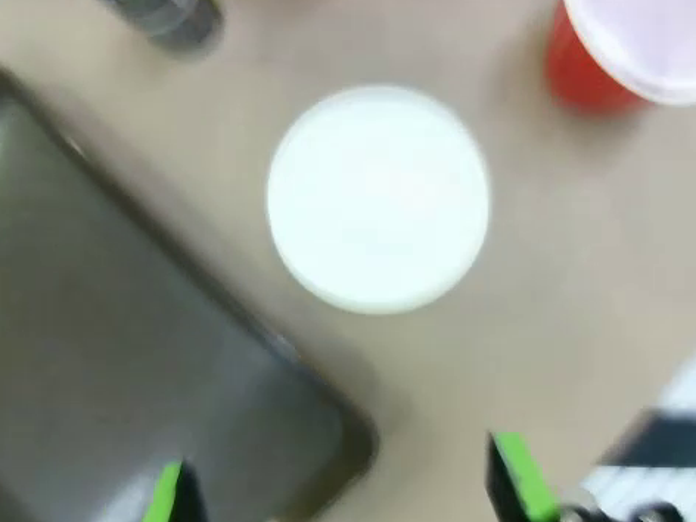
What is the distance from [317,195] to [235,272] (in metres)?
0.083

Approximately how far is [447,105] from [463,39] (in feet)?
0.147

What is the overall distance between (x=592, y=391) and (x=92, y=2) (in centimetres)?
41.7

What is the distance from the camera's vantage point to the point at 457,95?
304 millimetres

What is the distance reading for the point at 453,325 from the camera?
0.314 meters

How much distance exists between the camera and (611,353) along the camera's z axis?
0.299 m

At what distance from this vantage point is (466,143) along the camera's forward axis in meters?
0.242

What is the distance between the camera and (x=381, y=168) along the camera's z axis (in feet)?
0.841

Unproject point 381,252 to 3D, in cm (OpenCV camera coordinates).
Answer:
(1.6, -0.4, 25.8)

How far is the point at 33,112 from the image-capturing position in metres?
0.299

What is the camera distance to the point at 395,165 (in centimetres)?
25.5

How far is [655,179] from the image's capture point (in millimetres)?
292

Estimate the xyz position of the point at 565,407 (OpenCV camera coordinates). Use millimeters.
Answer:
(135, 90, 303)

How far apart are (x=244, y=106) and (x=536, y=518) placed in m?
0.284

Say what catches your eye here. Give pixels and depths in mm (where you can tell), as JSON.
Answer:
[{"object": "bowl", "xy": [376, 196], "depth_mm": 260}, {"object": "cup", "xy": [642, 14]}]
